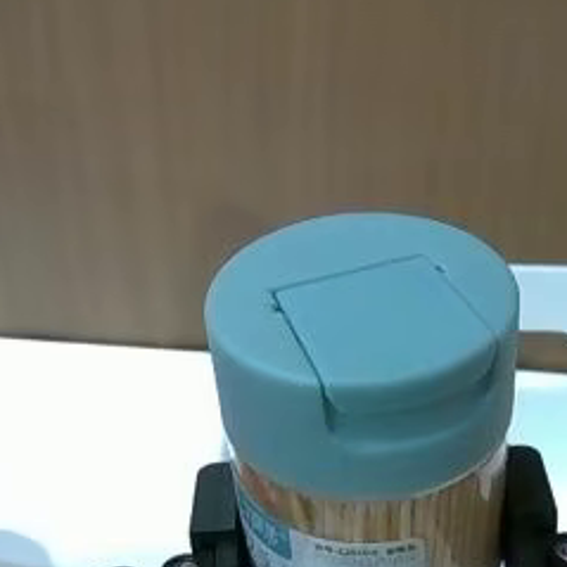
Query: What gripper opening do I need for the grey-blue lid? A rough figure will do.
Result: 4 cm
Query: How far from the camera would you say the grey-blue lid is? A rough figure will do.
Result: 12 cm
